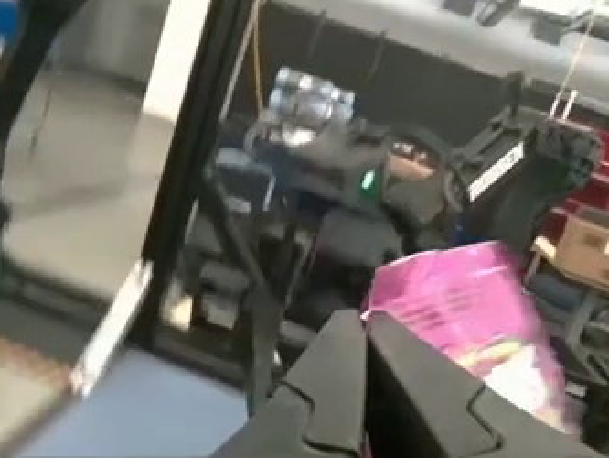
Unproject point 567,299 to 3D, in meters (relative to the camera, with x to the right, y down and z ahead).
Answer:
(1.552, 0.416, 3.461)

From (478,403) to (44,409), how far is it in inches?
22.47

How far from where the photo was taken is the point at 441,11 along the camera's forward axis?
4.19 m

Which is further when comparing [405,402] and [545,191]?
[545,191]

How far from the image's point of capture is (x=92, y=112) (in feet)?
15.99

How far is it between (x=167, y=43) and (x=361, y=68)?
1635mm

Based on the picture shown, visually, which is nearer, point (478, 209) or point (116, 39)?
point (478, 209)

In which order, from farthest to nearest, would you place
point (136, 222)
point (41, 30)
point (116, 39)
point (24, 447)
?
point (116, 39)
point (136, 222)
point (41, 30)
point (24, 447)

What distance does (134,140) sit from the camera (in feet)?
16.10

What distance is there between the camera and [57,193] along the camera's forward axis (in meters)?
3.76

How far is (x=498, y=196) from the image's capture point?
576mm

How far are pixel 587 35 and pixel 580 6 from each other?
210mm

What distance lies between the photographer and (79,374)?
2.000 ft

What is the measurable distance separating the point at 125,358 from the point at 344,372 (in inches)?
25.67

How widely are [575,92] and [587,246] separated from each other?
73.38 inches

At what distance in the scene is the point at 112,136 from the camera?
4.90m

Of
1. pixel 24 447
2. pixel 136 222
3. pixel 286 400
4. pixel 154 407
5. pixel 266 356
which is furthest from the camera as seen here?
pixel 136 222

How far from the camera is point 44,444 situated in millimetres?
509

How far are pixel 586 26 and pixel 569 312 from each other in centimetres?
210.9

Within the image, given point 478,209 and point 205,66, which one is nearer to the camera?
point 478,209

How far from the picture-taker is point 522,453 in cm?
5.9

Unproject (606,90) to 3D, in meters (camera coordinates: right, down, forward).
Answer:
(2.144, -0.980, 4.166)

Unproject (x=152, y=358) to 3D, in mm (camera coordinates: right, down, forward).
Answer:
(-180, 153, 700)
